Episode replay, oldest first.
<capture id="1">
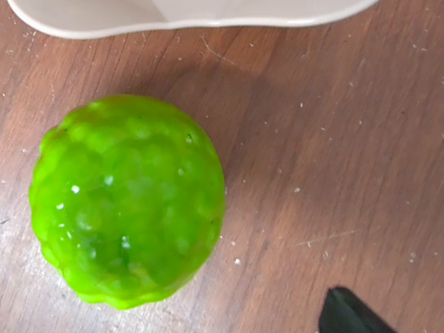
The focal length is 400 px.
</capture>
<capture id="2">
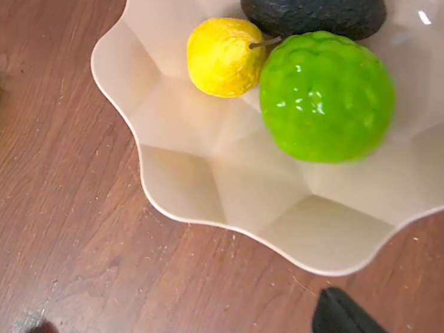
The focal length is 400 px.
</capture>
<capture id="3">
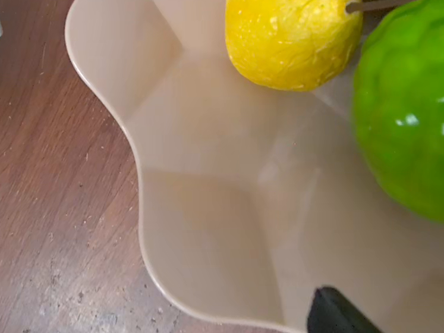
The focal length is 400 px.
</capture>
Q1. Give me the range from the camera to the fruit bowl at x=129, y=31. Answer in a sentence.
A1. The camera is separated from the fruit bowl at x=129, y=31 by 16.3 cm.

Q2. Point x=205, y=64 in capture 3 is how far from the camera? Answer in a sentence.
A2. The camera sees point x=205, y=64 in capture 3 at a depth of 19.0 cm.

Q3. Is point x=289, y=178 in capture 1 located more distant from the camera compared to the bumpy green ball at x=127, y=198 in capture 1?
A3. yes

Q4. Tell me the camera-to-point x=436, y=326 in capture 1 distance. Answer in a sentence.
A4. The distance between the lens and point x=436, y=326 in capture 1 is 21.0 cm.

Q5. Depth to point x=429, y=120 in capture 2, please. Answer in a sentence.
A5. Point x=429, y=120 in capture 2 is at a depth of 26.8 cm.

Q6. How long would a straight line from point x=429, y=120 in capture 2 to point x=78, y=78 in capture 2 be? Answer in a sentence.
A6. The distance from point x=429, y=120 in capture 2 to point x=78, y=78 in capture 2 is 25.7 cm.

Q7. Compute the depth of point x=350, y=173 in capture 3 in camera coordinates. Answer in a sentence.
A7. Point x=350, y=173 in capture 3 sits 18.7 cm from the camera.

